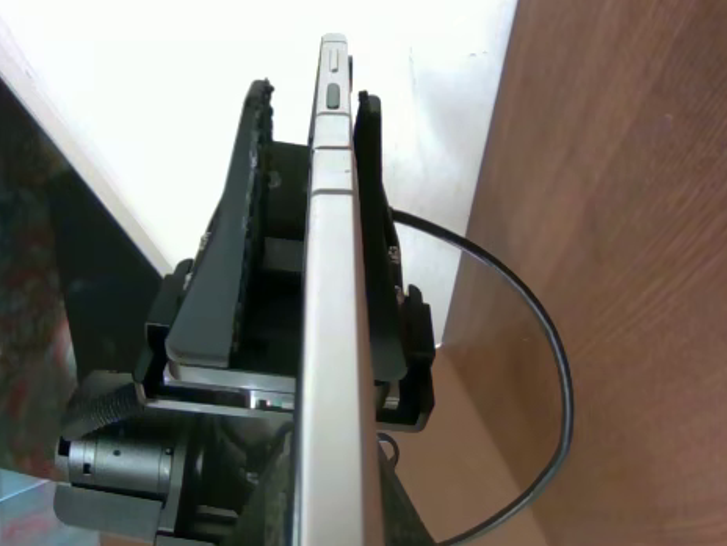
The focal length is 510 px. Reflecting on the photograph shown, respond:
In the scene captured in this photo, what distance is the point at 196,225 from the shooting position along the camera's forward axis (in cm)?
48.8

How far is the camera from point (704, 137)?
1.008ft

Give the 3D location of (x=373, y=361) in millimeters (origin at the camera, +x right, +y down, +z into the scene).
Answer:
(3, 26, 152)

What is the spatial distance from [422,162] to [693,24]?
29.0cm

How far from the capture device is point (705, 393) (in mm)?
386

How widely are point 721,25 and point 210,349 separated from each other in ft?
0.998

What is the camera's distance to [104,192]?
41.6 cm

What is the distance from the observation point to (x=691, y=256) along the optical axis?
13.78 inches

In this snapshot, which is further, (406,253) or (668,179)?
(406,253)

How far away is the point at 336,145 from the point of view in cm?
11.2

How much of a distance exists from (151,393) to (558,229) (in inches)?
16.51

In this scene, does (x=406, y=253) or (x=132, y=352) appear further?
(x=132, y=352)

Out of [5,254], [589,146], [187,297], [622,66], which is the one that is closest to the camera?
[187,297]

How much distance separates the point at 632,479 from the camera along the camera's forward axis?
1.749ft

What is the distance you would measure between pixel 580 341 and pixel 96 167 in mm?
478

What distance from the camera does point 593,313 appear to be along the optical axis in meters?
0.487

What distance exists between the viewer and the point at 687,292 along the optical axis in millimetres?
365

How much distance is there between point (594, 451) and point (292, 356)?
1.778 ft

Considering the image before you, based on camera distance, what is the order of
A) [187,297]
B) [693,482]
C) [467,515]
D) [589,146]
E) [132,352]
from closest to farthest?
[187,297]
[589,146]
[693,482]
[467,515]
[132,352]

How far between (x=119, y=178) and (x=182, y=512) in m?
0.284

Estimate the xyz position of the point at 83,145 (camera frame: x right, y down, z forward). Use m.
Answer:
(-0.210, -0.096, 0.370)

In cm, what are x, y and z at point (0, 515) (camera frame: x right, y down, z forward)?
(-82.1, 54.8, 110.3)

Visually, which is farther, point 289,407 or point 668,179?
point 668,179
